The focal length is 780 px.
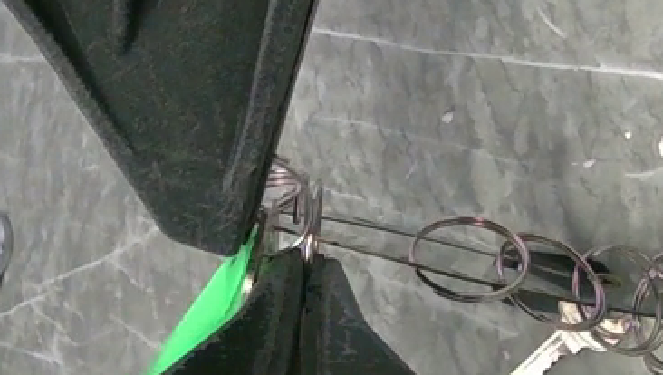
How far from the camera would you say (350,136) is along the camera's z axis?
1.219 ft

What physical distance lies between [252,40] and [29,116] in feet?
1.66

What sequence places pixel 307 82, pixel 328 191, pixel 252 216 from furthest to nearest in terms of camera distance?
pixel 307 82
pixel 328 191
pixel 252 216

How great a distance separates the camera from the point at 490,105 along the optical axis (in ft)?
1.07

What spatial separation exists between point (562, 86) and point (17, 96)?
429 mm

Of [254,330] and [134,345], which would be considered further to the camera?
[134,345]

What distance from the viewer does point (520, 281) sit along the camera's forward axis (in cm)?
30.0

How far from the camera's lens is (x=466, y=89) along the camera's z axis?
1.103 feet

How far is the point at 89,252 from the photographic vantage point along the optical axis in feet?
1.59

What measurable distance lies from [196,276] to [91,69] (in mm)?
314

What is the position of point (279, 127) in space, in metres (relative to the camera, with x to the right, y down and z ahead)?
(-0.008, -0.009, 0.117)

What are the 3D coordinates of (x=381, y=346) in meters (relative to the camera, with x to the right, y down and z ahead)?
(0.006, 0.020, 0.098)

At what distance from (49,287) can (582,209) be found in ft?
1.16

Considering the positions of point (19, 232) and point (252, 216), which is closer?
point (252, 216)

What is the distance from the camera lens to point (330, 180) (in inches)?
14.70

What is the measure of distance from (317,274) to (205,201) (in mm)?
23

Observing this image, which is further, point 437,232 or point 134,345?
point 134,345

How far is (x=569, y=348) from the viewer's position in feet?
0.93

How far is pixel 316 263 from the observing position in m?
0.14

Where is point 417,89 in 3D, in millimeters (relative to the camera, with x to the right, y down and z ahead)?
(39, -44, 352)

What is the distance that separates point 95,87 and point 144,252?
1.142 ft

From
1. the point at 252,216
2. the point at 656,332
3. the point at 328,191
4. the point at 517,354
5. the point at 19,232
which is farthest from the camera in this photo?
the point at 19,232

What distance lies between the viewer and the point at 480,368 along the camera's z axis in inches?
11.98
